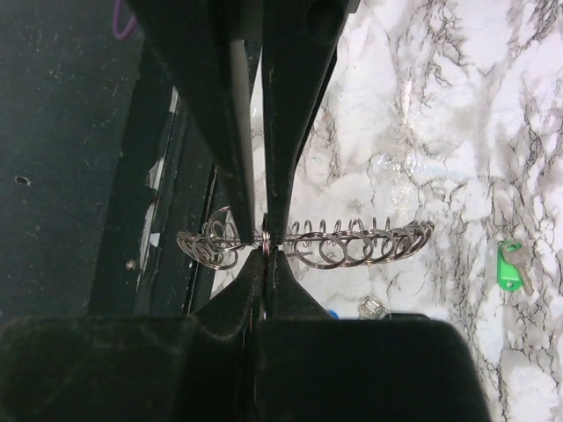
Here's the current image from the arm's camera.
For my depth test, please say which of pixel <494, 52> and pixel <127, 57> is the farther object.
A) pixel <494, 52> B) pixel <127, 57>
B
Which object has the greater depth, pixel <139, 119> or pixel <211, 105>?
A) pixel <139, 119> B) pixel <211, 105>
A
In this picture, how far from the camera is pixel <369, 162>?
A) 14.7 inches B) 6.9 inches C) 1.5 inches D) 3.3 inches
A
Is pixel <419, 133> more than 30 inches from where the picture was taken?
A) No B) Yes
A
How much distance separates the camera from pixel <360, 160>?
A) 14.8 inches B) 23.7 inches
A
